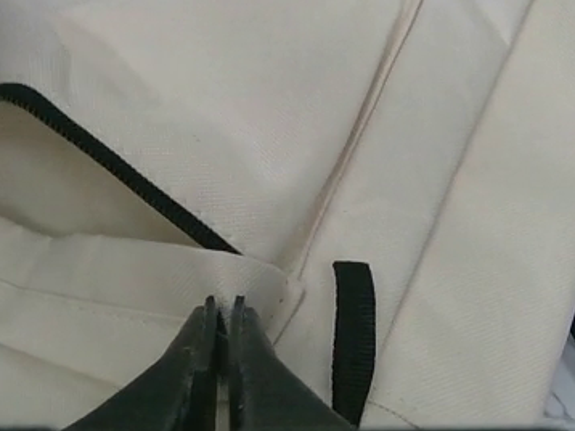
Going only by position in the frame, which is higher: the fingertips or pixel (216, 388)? the fingertips
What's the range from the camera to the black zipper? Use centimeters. 17.0
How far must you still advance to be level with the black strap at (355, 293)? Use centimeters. 1.9
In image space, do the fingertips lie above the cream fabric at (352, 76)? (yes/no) no
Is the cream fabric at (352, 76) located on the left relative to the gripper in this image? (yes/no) no
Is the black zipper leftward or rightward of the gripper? left
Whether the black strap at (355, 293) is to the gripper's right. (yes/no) yes
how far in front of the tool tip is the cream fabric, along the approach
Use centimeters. 9.8
